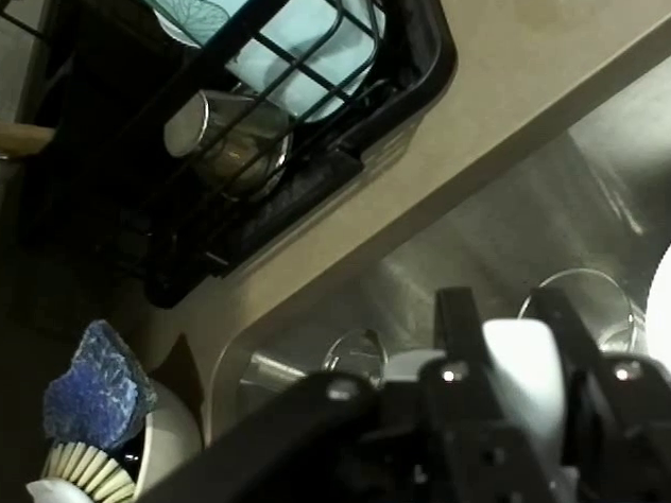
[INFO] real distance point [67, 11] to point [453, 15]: 333 mm
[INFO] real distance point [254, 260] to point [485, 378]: 393 mm
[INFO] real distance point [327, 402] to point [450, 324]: 37 mm
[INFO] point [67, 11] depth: 628 mm
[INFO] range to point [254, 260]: 508 mm
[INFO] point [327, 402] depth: 119 mm
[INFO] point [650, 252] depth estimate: 459 mm
